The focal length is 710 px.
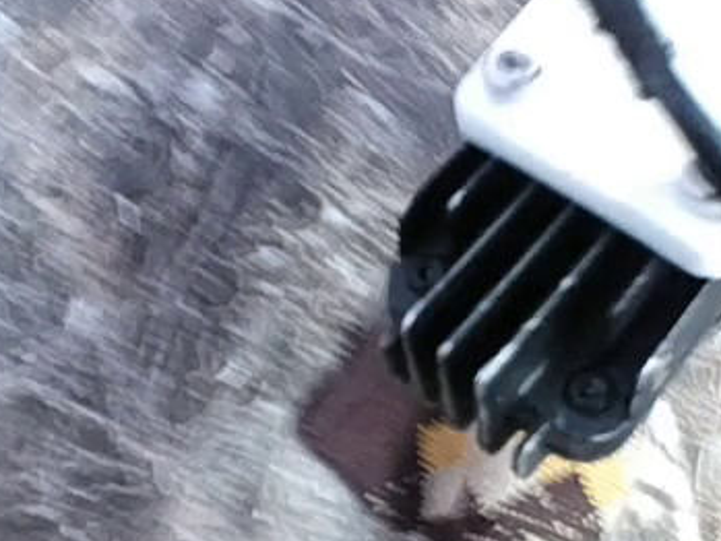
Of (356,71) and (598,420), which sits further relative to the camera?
(356,71)

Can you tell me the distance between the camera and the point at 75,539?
0.485 feet

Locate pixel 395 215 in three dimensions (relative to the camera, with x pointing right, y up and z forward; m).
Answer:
(0.010, 0.015, 0.193)

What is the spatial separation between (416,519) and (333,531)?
0.069 ft

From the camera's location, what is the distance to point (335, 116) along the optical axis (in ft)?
0.66

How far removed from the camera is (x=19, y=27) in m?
0.19

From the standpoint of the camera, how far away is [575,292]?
69mm

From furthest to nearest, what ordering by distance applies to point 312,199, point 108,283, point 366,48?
point 366,48, point 312,199, point 108,283

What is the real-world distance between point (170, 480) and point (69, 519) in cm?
2.6

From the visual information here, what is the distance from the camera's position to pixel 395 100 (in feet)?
0.68

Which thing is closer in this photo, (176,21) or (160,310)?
(160,310)

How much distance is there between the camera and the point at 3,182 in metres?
0.17

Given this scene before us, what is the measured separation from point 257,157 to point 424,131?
50 millimetres

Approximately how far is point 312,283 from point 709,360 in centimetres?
12.6

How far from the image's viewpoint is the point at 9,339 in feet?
0.52

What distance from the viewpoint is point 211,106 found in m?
0.19

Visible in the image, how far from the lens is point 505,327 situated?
7.1 centimetres

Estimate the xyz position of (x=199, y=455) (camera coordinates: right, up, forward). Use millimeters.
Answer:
(-39, -43, 161)

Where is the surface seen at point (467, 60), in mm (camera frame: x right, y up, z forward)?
(33, 67, 218)

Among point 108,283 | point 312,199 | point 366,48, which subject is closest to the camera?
point 108,283

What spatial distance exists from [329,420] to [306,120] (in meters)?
0.08

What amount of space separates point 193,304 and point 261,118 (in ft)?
0.18

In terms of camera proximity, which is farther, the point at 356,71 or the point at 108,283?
the point at 356,71
